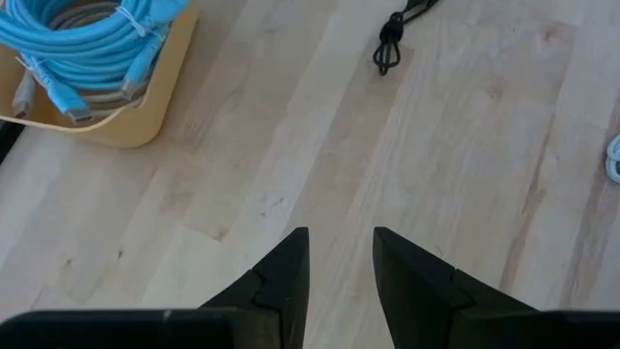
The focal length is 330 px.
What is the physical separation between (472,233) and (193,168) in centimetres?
26.3

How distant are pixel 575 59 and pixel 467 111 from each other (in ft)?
0.391

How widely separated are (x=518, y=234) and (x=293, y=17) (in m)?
0.304

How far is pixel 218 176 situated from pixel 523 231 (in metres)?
0.279

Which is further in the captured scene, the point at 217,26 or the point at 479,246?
the point at 217,26

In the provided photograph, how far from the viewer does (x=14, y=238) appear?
1.040 feet

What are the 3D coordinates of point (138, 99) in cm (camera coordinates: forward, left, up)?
(30.0, 15.6, 6.8)

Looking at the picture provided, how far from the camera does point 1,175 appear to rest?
335 mm

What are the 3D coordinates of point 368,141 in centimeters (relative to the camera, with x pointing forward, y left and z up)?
(31.5, -5.6, 3.1)

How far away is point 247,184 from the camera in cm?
31.3

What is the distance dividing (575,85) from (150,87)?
39.3 centimetres

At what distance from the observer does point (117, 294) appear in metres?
0.297

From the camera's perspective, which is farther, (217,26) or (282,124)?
(217,26)

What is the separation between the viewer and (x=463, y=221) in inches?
11.45

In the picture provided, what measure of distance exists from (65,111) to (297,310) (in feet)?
0.908

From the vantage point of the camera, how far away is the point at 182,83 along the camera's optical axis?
0.345 meters

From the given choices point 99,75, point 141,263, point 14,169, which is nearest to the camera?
point 99,75

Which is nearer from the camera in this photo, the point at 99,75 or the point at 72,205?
the point at 99,75

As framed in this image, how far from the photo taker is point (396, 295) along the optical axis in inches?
3.31

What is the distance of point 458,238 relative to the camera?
288mm

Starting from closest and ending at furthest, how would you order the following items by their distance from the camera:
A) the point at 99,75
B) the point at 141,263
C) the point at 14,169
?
the point at 99,75
the point at 141,263
the point at 14,169

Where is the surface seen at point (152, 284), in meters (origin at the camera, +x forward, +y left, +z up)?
(0.297, 0.143, -0.100)

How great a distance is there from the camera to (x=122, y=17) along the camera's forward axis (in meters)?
0.262
